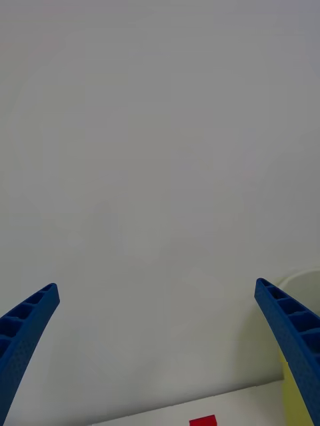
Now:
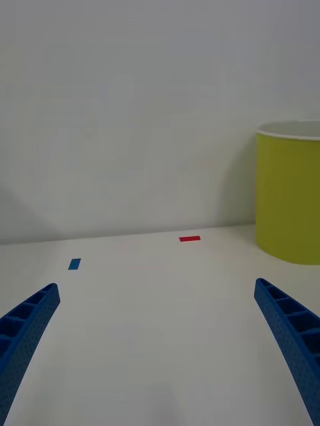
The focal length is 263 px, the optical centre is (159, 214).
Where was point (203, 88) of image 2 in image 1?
[203, 250]
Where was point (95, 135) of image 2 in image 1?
[68, 316]
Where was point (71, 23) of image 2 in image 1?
[17, 205]
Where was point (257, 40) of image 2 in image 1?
[267, 191]
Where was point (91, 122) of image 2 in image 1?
[60, 304]
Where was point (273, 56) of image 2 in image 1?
[290, 205]
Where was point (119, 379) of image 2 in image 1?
out of view
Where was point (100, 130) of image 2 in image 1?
[73, 311]
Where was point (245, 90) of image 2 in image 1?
[257, 244]
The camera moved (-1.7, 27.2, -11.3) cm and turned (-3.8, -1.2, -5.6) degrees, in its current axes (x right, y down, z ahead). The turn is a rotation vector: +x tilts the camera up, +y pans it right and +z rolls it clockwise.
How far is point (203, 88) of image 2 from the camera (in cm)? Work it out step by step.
Match in image 1: (203, 250)
Lens distortion: small
Corrected for the turn = (203, 250) rotated by (3.8, 1.2, 5.6) degrees = (205, 237)
Shift in y = 237 - 88 = 149 px
Pixels from centre = 237 - 214 = 23 px
Depth = (focal length * move down - pixels from centre * move ahead) / shift = (263 * 27.2 - 23 * (-11.3)) / 149 = (7153.6 - (-259.9)) / 149 = 7413.5 / 149 = 49.8 cm
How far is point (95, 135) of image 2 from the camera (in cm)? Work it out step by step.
Match in image 1: (68, 316)
Lens distortion: small
Corrected for the turn = (68, 316) rotated by (3.8, 1.2, 5.6) degrees = (68, 287)
Shift in y = 287 - 135 = 152 px
Pixels from centre = 287 - 214 = 73 px
Depth = (focal length * move down - pixels from centre * move ahead) / shift = (263 * 27.2 - 73 * (-11.3)) / 152 = (7153.6 - (-824.9)) / 152 = 7978.5 / 152 = 52.5 cm
